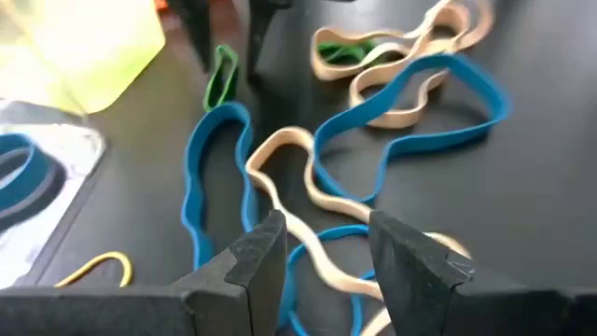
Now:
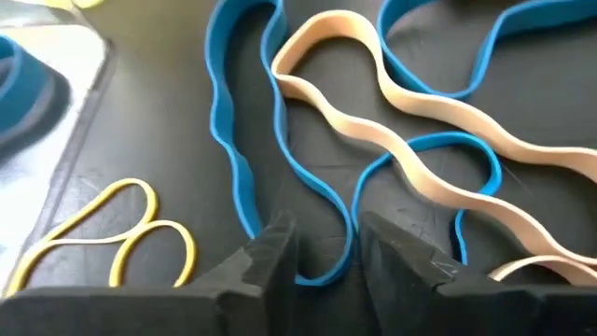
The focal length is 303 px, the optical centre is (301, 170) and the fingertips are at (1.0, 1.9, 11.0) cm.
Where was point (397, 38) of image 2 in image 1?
[326, 154]
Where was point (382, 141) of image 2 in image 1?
[302, 233]
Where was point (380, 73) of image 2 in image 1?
[308, 179]
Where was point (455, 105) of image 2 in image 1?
[359, 206]
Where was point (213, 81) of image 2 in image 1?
[187, 178]
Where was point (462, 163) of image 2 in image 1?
[361, 250]
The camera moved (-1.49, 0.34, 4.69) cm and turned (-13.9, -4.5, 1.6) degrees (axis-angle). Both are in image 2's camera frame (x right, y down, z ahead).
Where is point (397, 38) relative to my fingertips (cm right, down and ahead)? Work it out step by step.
Same point in image 1: (326, 154)
Lens distortion: small
With the camera's turn undone = (326, 154) rotated by (13.9, 4.5, -1.6) degrees = (350, 76)
Parallax in x = 350 - 397 = -47 px
Pixels from centre = 350 - 301 = 49 px
Depth = (focal length · move right - pixels from centre · move ahead) / parallax = (303 · (-1.49) - 49 · 4.69) / (-47) = (-451.47 - 229.81) / (-47) = -681.28 / (-47) = 14.5 cm
Right of the camera = (x - centre x) · depth / focal length = (397 - 301) · 14.5 / 303 = 4.6 cm
Down from the camera = (y - centre y) · depth / focal length = (38 - 170) · 14.5 / 303 = -6.3 cm
From the fingertips = (right, down, depth) - fingertips = (4.6, -6.3, 14.5) - (1.0, 1.9, 11.0) = (3.6, -8.2, 3.5) cm
Would the fingertips close on that exact spot? no
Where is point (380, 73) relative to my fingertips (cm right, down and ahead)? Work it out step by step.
Same point in image 1: (308, 179)
Lens distortion: small
With the camera's turn undone = (308, 179) rotated by (13.9, 4.5, -1.6) degrees = (332, 104)
Parallax in x = 332 - 380 = -48 px
Pixels from centre = 332 - 301 = 31 px
Depth = (focal length · move right - pixels from centre · move ahead) / parallax = (303 · (-1.49) - 31 · 4.69) / (-48) = (-451.47 - 145.39) / (-48) = -596.86 / (-48) = 12.4 cm
Right of the camera = (x - centre x) · depth / focal length = (380 - 301) · 12.4 / 303 = 3.2 cm
Down from the camera = (y - centre y) · depth / focal length = (73 - 170) · 12.4 / 303 = -4.0 cm
From the fingertips = (right, down, depth) - fingertips = (3.2, -4.0, 12.4) - (1.0, 1.9, 11.0) = (2.2, -5.9, 1.4) cm
Would the fingertips close on that exact spot? no
